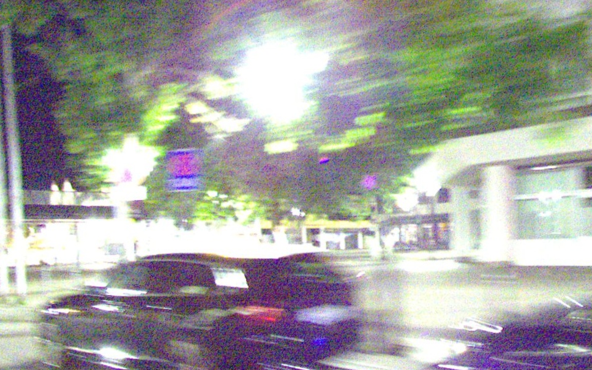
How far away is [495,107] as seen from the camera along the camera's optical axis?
21.5ft

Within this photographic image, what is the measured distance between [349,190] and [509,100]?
2472 centimetres

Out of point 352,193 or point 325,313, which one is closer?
point 325,313

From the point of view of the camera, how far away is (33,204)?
45.8 meters

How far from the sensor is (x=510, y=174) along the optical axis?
1995cm

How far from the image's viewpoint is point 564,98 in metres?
6.18

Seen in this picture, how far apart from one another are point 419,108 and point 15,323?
9.42 metres

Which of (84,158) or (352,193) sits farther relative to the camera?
(352,193)

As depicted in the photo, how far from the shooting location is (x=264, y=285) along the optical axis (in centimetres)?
566

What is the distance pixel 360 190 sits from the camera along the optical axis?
31.2 meters

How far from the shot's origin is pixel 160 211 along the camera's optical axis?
30.1 m

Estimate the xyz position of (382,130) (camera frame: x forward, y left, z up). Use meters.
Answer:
(7.42, -1.07, 0.64)

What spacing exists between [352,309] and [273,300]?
99cm

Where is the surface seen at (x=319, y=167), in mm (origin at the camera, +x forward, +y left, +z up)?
(30388, -1241, 808)

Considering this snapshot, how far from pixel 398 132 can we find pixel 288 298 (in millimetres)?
2603

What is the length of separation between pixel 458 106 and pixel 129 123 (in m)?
6.99

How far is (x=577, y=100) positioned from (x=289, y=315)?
366 cm

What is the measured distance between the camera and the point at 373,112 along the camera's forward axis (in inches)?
310

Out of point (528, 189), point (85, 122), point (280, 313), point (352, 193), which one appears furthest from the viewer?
point (352, 193)

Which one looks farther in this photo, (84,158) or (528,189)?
(528,189)

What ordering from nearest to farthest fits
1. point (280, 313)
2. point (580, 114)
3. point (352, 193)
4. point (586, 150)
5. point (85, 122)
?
point (280, 313) → point (580, 114) → point (85, 122) → point (586, 150) → point (352, 193)

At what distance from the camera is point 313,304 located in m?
5.84

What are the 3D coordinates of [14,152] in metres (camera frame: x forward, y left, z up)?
(16.69, 7.05, 0.74)
